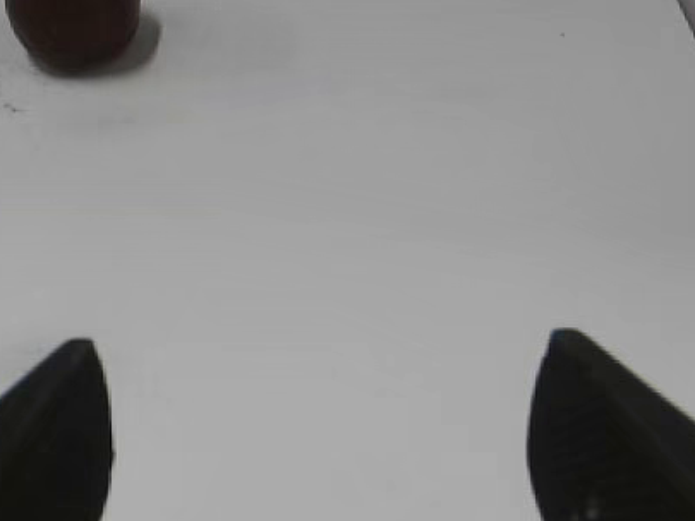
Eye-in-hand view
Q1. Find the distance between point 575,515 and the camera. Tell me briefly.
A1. Estimated at 10.7 cm.

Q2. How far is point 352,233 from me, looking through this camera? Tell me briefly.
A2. Its depth is about 40.5 cm.

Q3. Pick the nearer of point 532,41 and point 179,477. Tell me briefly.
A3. I'd say point 179,477.

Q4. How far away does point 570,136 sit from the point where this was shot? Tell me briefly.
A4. Point 570,136 sits about 45.4 cm away.

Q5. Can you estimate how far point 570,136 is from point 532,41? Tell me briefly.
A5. Just about 7.7 cm.

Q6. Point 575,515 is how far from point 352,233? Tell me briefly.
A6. It's about 30.3 cm.

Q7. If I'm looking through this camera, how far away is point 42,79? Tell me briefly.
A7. Maybe 45.2 cm.

